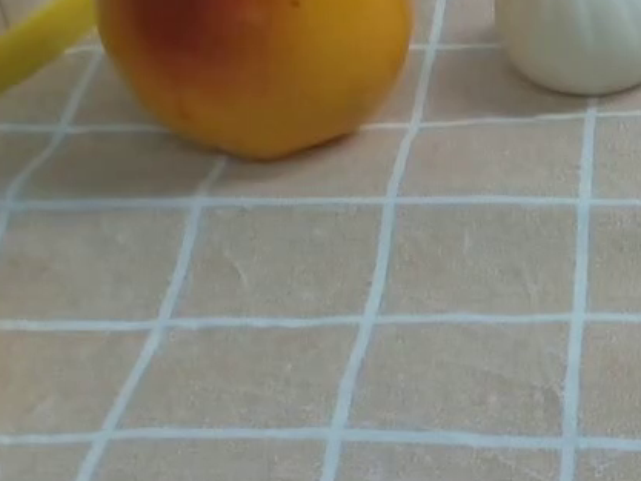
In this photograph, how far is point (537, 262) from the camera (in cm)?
32.3

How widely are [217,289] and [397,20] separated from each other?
8.0cm

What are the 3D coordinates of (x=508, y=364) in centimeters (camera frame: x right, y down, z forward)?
(4.0, 2.7, 29.9)

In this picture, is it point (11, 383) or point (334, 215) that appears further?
point (334, 215)

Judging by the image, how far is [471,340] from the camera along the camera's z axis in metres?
0.307

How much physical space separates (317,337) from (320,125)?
0.205 feet

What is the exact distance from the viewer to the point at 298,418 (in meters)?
0.297

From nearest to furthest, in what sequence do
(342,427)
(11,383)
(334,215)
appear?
(342,427) → (11,383) → (334,215)

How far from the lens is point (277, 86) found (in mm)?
341

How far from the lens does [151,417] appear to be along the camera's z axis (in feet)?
1.000

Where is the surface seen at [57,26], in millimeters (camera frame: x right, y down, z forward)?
(-74, -61, 427)

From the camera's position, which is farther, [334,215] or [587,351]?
[334,215]

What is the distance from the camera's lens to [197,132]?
36.2cm

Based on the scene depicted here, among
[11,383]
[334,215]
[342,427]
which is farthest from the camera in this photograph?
[334,215]

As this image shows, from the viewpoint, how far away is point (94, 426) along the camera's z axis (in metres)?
0.306

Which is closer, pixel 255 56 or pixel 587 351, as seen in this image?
pixel 587 351

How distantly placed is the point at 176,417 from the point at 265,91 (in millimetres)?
84

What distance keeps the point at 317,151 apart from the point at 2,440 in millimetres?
112

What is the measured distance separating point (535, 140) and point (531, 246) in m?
0.043

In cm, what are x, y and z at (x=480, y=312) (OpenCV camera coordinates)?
(3.5, 1.6, 31.3)

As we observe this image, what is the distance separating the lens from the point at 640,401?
28.4cm

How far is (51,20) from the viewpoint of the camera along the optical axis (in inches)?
16.71

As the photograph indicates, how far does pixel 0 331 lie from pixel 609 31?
16.4 cm
